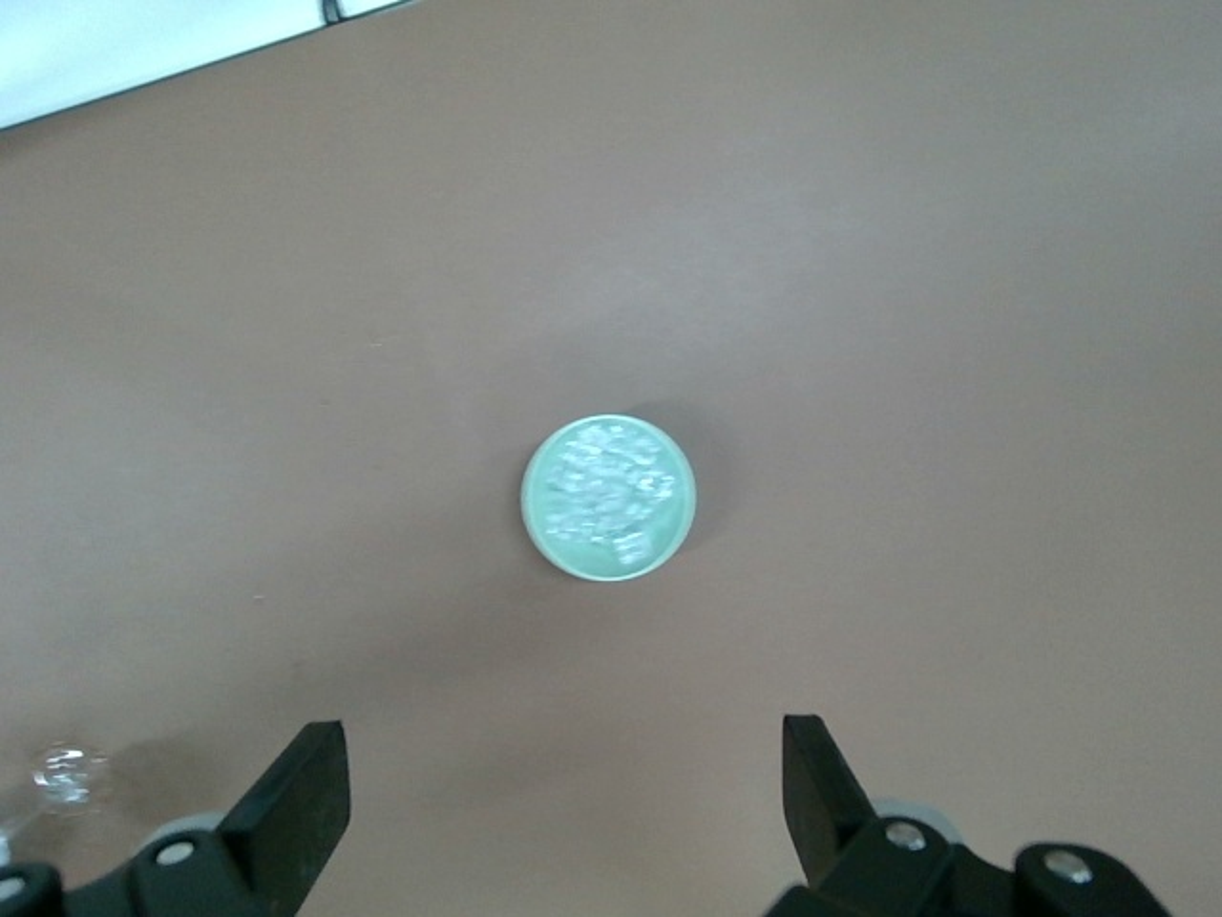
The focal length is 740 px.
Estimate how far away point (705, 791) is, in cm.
67.1
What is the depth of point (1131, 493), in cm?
64.3
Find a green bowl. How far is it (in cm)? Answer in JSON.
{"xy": [587, 554], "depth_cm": 61.0}
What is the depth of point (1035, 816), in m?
0.678
